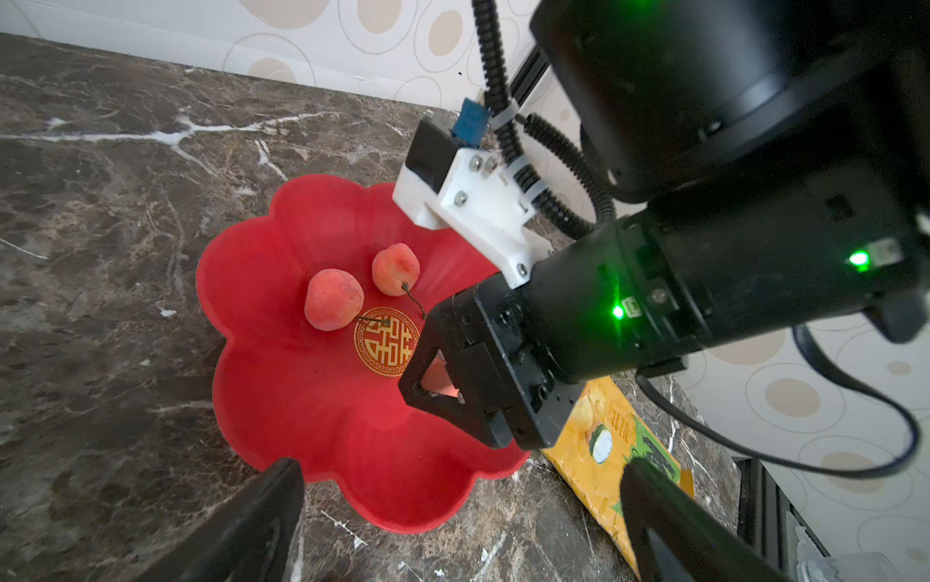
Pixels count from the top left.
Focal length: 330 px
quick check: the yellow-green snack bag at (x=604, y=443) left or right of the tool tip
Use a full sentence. In this image, the yellow-green snack bag at (x=604, y=443) sits on the gripper's right.
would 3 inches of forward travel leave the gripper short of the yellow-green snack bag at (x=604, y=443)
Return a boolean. True
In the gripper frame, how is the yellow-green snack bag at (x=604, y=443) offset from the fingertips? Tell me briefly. You'd move 5.6 inches right, 7.3 inches down and 6.4 inches forward.
